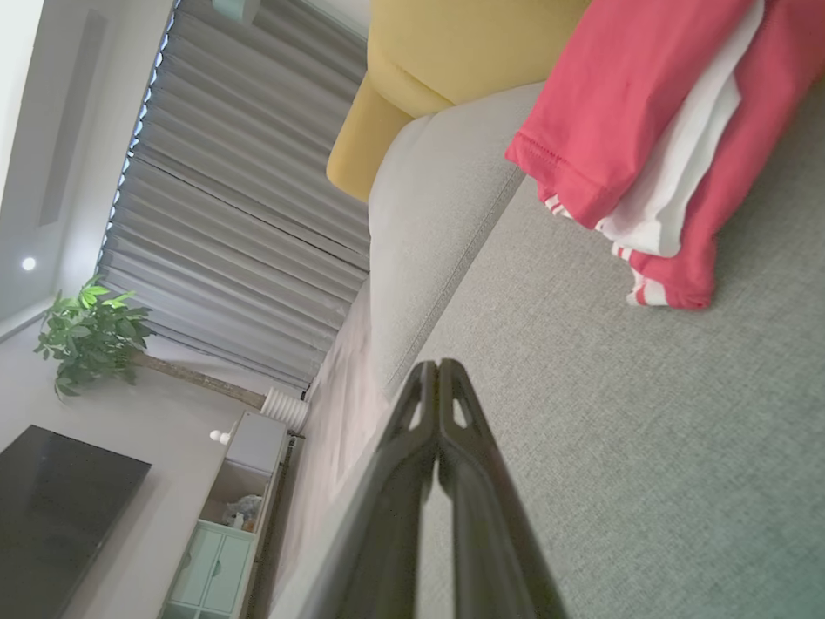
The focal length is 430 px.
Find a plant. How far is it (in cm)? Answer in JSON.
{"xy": [92, 336], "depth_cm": 286.4}
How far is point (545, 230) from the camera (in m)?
0.30
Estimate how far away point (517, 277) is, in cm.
30.5
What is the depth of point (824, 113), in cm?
14.9
